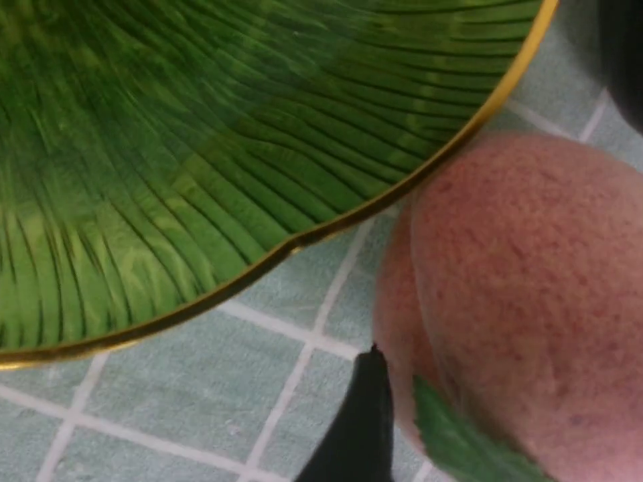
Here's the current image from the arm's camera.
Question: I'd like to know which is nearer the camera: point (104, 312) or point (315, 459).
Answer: Point (315, 459), it seems.

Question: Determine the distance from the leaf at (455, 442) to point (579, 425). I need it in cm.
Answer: Somewhere around 2.3 centimeters.

